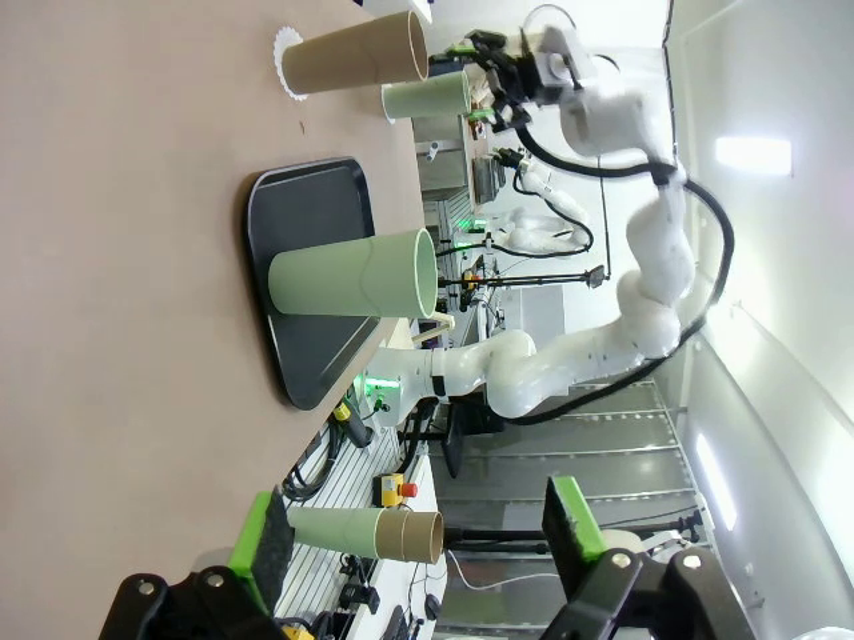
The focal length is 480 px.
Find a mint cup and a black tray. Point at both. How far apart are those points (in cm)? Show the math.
Mint cup: pixel (383, 276), depth ~ 41.8 cm
Black tray: pixel (303, 206), depth ~ 55.8 cm
Offset in the image plane ~ 14.9 cm
Depth offset = 55.8 - 41.8 = 14.0 cm
Distance = sqrt(offset in the image plane**2 + depth offset**2) = sqrt(14.9**2 + 14.0**2) = 20.4 cm
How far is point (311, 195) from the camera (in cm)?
58.1
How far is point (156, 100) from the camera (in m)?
0.309
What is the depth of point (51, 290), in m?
0.221
